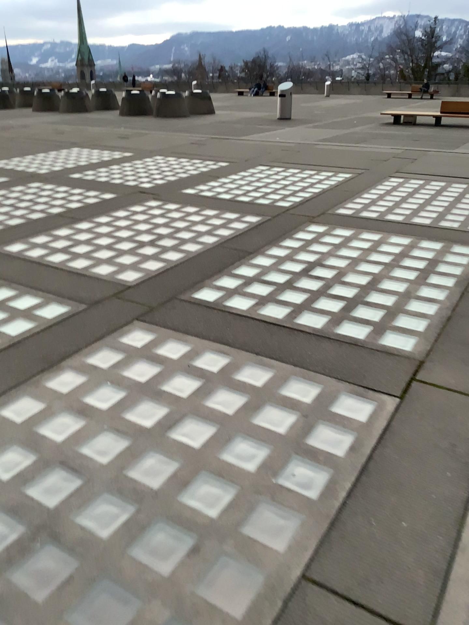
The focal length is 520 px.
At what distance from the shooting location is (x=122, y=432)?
90.0 inches

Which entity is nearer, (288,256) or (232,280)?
(232,280)

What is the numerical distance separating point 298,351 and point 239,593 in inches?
59.8

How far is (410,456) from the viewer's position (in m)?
2.12

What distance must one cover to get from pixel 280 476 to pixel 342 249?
9.10ft

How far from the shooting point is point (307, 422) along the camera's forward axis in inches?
92.4

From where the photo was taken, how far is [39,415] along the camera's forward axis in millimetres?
2406

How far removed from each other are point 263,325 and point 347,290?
0.81 metres

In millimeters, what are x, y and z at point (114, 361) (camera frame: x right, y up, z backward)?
(-650, -305, -2838)

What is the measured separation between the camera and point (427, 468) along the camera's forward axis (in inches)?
81.0

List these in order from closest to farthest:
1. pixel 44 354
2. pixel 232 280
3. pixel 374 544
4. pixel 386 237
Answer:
1. pixel 374 544
2. pixel 44 354
3. pixel 232 280
4. pixel 386 237

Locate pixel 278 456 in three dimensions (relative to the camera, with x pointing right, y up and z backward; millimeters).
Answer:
(185, -622, -2135)

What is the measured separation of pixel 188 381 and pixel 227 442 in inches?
20.6

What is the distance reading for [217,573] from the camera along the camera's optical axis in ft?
5.36

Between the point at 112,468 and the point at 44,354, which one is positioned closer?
the point at 112,468

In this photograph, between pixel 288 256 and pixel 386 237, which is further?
pixel 386 237

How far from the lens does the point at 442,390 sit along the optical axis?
2.55 metres

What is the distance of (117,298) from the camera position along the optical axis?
3.60 meters

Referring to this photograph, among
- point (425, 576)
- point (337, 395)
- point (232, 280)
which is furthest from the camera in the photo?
point (232, 280)

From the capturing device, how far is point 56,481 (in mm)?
2016

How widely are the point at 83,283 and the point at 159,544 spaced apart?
247 cm

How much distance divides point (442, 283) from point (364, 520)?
2.37 meters

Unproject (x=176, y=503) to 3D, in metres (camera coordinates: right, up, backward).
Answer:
(-0.21, -0.73, -1.91)
